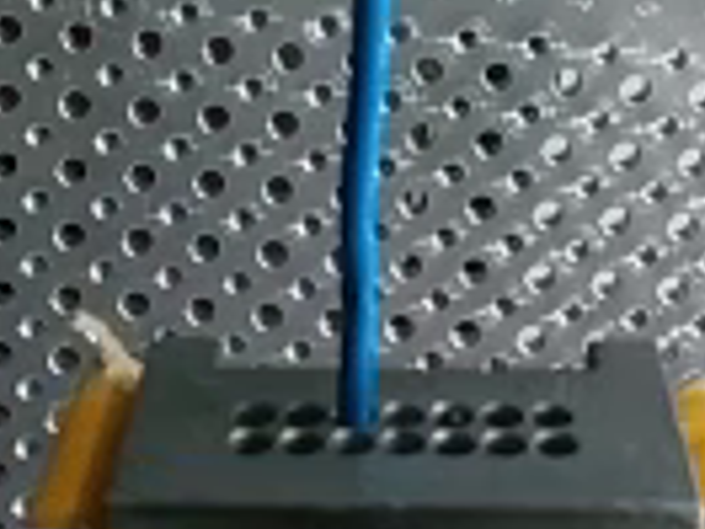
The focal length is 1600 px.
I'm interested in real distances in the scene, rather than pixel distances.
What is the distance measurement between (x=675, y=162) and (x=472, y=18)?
0.074m

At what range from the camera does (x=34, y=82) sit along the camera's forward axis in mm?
460

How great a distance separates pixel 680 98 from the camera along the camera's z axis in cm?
46.1

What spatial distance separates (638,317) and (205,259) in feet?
0.434

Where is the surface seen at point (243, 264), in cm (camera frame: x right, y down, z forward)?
(-3.3, 0.0, 47.9)

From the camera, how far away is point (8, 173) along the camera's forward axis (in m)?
0.471

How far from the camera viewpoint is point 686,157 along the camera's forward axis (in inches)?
18.56

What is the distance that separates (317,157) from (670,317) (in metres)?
0.117

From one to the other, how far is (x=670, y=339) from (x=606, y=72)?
87mm

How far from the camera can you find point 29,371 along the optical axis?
1.610 feet

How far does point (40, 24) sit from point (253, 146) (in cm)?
7.0

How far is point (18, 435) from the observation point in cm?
49.8

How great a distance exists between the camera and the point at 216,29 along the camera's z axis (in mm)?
455

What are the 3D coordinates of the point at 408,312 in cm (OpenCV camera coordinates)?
(1.7, 1.4, 48.5)

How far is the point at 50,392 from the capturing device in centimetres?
49.3

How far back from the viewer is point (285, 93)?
1.512 feet

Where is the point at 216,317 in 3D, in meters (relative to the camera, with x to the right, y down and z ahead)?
(-0.041, 0.016, 0.485)
